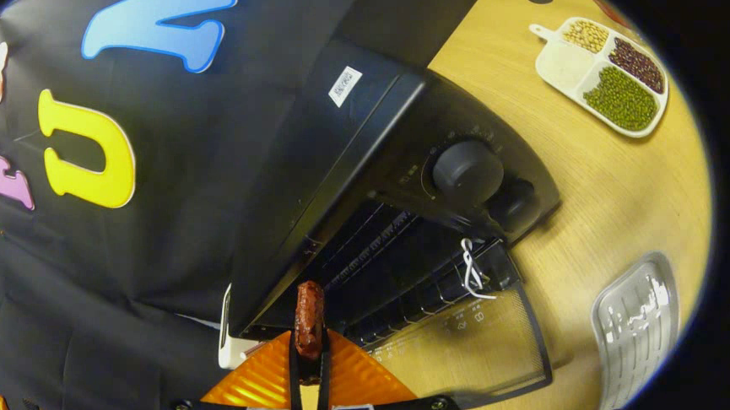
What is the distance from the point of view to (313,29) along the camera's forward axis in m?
0.331

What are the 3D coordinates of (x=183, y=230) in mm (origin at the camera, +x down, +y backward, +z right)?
(62, -506, -401)

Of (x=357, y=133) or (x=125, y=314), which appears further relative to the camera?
(x=125, y=314)

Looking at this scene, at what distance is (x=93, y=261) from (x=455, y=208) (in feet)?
2.854

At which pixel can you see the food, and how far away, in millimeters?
[310,317], 114 millimeters

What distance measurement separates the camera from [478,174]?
0.415ft

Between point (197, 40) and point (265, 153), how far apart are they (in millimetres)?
280

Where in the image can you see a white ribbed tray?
[635, 326]

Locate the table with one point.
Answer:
[573,157]

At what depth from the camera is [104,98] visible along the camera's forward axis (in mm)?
282

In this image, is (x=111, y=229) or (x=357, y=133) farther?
(x=111, y=229)

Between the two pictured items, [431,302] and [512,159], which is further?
[431,302]

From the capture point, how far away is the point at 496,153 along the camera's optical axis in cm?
13.7

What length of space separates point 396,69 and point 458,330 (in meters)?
0.238

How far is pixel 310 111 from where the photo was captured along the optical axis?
0.222 m

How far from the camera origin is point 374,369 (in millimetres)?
90

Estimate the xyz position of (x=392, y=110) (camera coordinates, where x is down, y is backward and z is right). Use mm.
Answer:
(-49, -117, 14)

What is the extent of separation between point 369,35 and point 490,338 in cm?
45.7

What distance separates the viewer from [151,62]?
0.959 feet

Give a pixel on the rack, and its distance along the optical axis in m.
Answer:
(426, 303), 0.231 m

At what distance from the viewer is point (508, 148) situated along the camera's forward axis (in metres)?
0.137
